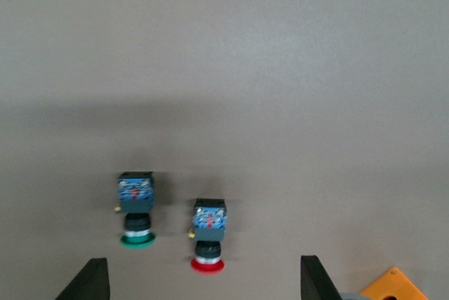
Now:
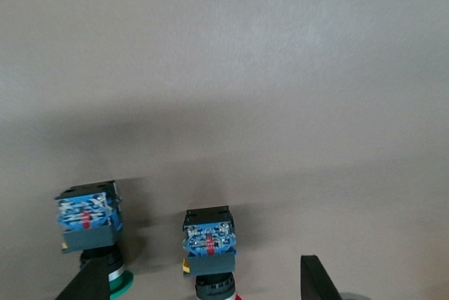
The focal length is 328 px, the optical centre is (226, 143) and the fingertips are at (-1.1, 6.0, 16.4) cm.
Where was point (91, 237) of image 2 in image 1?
[135, 206]
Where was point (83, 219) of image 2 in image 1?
[133, 193]
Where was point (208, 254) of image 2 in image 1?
[208, 227]
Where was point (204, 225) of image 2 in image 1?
[207, 208]
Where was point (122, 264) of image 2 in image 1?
[150, 226]
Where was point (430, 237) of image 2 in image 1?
[353, 239]
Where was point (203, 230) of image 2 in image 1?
[207, 211]
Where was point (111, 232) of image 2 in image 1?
[148, 205]
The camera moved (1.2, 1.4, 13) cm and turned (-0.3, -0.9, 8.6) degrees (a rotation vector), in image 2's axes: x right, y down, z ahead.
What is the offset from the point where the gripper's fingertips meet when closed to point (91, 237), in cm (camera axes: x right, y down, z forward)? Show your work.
In image 1: (135, 206)
Lens distortion: small
Corrected for the turn = (135, 206) rotated by (0.3, 0.9, -8.6) degrees = (151, 216)
Disparity in x = 151 - 91 = 60 px
Pixels from centre = 151 - 226 = -75 px
Depth = (focal length · move right - pixels from centre · move ahead) / disparity = (328 · 1.2 - (-75) · 13) / 60 = (393.6 - (-975)) / 60 = 1368.6 / 60 = 22.8 cm
Right of the camera = (x - centre x) · depth / focal length = (91 - 226) · 22.8 / 328 = -9.4 cm
Down from the camera = (y - centre y) · depth / focal length = (237 - 143) · 22.8 / 328 = 6.5 cm
Offset = (right, down, depth) - fingertips = (-9.4, 6.5, 22.8) - (-1.1, 6.0, 16.4) = (-8.3, 0.5, 6.4) cm
Would the fingertips close on that exact spot? no
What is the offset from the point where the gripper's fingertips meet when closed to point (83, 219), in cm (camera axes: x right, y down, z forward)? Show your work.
In image 1: (133, 193)
Lens distortion: small
Corrected for the turn = (133, 193) rotated by (0.3, 0.9, -8.6) degrees = (147, 204)
Disparity in x = 147 - 83 = 64 px
Pixels from centre = 147 - 226 = -79 px
Depth = (focal length · move right - pixels from centre · move ahead) / disparity = (328 · 1.2 - (-79) · 13) / 64 = (393.6 - (-1027)) / 64 = 1420.6 / 64 = 22.2 cm
Right of the camera = (x - centre x) · depth / focal length = (83 - 226) · 22.2 / 328 = -9.7 cm
Down from the camera = (y - centre y) · depth / focal length = (219 - 143) · 22.2 / 328 = 5.1 cm
Offset = (right, down, depth) - fingertips = (-9.7, 5.1, 22.2) - (-1.1, 6.0, 16.4) = (-8.6, -0.9, 5.8) cm
Would the fingertips close on that exact spot? no
